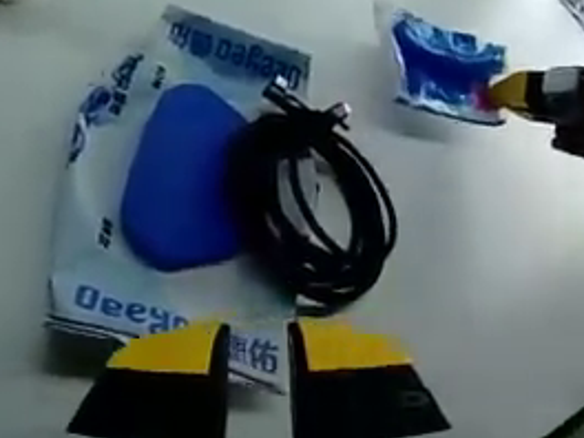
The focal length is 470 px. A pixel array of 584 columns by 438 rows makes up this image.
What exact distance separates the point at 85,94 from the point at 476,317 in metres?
0.274

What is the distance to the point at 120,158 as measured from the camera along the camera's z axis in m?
0.216

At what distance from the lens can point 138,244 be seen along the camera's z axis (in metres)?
0.198

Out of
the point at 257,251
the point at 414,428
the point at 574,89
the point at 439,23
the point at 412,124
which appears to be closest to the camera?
the point at 414,428

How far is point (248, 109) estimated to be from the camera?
271 mm

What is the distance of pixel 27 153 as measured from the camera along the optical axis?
7.75 inches

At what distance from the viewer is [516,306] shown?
31.2 cm

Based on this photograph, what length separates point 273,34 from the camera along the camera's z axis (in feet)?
1.101

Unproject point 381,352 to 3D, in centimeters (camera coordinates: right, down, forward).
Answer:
(1.8, 2.8, 9.2)

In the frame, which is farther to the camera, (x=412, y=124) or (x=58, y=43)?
(x=412, y=124)

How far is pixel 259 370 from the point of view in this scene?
0.188 m

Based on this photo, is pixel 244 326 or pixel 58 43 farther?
pixel 58 43

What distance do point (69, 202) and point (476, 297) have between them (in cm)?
25.3

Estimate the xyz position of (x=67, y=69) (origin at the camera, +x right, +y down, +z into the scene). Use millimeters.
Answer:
(-126, -79, 229)

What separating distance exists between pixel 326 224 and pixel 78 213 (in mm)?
136

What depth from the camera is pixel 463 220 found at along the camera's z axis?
13.00 inches

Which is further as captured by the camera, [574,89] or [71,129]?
[574,89]

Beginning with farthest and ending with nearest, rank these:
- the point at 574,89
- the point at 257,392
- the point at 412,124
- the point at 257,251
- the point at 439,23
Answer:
the point at 439,23 → the point at 412,124 → the point at 574,89 → the point at 257,251 → the point at 257,392

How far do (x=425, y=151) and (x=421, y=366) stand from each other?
0.569 feet

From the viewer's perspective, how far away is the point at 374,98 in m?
0.354

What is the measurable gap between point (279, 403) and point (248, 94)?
0.584 ft

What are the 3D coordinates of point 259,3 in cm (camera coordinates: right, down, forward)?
(-2.5, -17.4, 34.9)

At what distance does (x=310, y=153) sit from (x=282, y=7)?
0.163m
